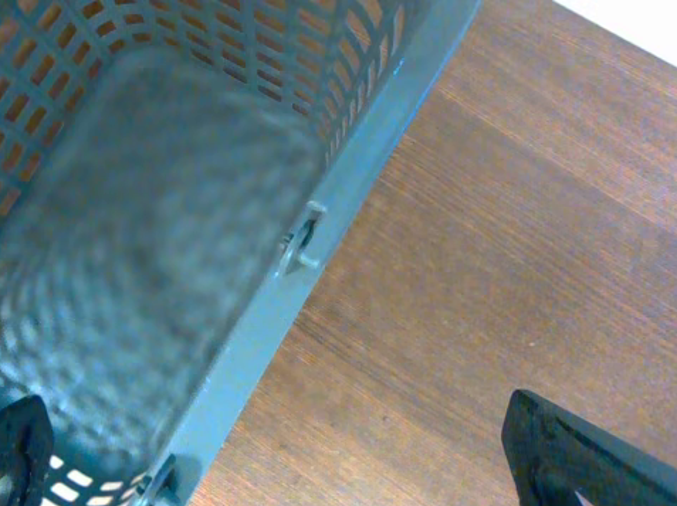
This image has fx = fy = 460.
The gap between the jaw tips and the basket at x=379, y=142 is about 10.3 cm.
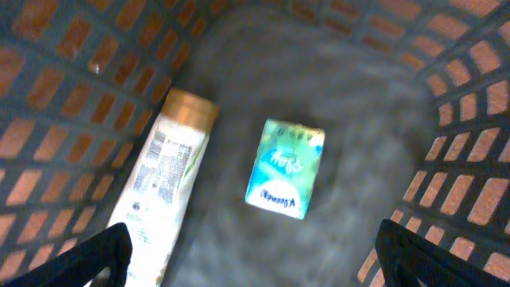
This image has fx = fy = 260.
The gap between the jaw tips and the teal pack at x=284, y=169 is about 12.6 cm.
